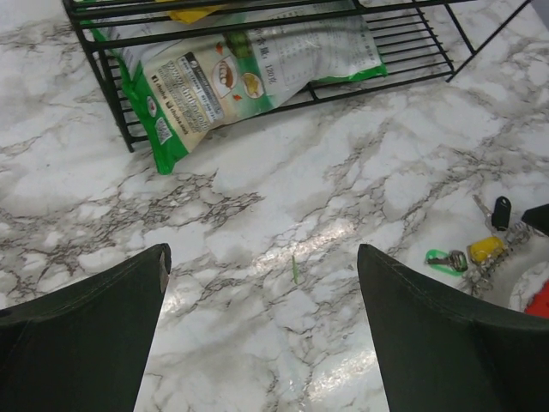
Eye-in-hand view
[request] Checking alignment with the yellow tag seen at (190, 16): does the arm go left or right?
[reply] left
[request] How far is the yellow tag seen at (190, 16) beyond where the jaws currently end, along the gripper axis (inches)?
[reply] 6.2 inches
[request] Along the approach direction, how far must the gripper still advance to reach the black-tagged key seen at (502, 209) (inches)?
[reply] 7.3 inches
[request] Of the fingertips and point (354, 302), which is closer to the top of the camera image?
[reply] the fingertips
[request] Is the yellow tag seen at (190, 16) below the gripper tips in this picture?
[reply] no
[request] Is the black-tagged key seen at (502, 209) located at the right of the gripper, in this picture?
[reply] yes
